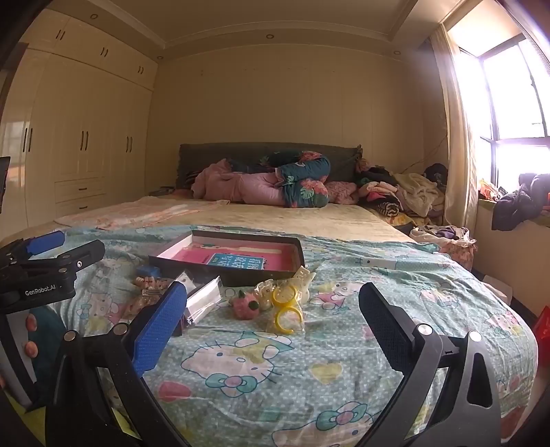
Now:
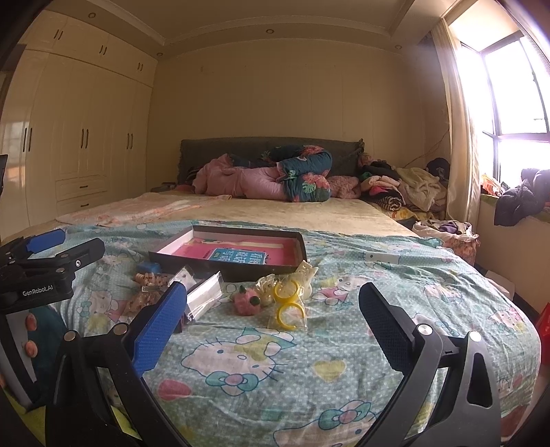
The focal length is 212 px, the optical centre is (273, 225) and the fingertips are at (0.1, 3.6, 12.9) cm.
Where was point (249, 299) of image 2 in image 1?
[248, 303]
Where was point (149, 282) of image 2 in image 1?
[149, 285]
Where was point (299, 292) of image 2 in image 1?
[297, 296]
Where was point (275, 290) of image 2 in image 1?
[274, 294]
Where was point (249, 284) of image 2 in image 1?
[248, 289]
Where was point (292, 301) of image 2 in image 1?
[290, 306]
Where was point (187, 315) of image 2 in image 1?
[187, 319]
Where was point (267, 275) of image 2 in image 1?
[266, 280]
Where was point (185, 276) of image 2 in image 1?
[185, 281]
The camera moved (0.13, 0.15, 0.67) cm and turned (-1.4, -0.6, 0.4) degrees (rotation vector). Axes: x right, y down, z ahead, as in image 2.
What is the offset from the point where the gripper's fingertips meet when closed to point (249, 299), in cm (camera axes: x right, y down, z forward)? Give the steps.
Match in image 1: (248, 303)
Lens distortion: small
With the camera's turn undone = (248, 303) rotated by (1.4, 0.6, -0.4) degrees = (251, 297)
Shift in x = 251 − 249 = 2 px, too small to triangulate
Depth by eye ≈ 27.5 cm
Right of the camera ≈ -3.2 cm
Down from the camera ≈ 10.0 cm
Offset = (right, down, depth) − fingertips = (-3.2, 10.0, 27.5) − (0.1, 3.6, 12.9) = (-3.3, 6.4, 14.6) cm
Is that point where the fingertips would close? no
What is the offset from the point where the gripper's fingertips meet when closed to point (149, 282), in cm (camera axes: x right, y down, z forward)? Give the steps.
Match in image 1: (149, 285)
Lens distortion: too large to triangulate
Depth by eye ≈ 27.6 cm
Right of the camera ≈ -19.0 cm
Down from the camera ≈ 8.7 cm
Offset = (right, down, depth) − fingertips = (-19.0, 8.7, 27.6) − (0.1, 3.6, 12.9) = (-19.1, 5.1, 14.7) cm
Is that point where the fingertips would close? no
